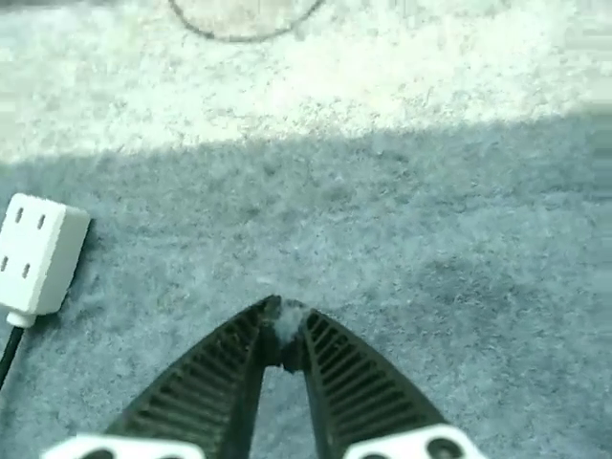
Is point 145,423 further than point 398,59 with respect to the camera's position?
No

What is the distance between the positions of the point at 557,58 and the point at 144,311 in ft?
0.781

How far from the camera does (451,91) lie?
8.44 inches

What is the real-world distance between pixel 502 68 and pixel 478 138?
3.8 cm

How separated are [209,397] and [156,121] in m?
0.175

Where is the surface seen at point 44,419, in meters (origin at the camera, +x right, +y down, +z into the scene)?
(-0.132, 0.092, 0.209)

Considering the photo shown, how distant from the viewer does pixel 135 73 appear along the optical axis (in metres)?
0.227

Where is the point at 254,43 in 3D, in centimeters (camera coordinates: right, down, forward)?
(-3.2, -9.7, 22.5)

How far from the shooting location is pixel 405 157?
0.695ft

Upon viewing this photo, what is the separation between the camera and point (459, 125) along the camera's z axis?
212 millimetres

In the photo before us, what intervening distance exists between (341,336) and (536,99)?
17.1 centimetres

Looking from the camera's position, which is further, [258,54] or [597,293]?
[258,54]

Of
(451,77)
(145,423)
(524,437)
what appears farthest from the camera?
(451,77)

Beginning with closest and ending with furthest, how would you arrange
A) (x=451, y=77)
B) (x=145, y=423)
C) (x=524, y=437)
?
(x=145, y=423) → (x=524, y=437) → (x=451, y=77)

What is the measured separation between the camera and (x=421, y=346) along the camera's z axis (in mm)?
200

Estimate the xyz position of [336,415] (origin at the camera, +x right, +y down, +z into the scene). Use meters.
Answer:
(0.004, 0.037, 0.085)

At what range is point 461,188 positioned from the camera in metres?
0.208

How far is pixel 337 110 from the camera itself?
0.713 feet

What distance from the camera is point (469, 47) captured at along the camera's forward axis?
0.711ft

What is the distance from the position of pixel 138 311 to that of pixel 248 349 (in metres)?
0.136

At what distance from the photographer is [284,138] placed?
8.55 inches

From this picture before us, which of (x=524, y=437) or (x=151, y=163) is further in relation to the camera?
(x=151, y=163)

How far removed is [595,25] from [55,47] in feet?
0.918
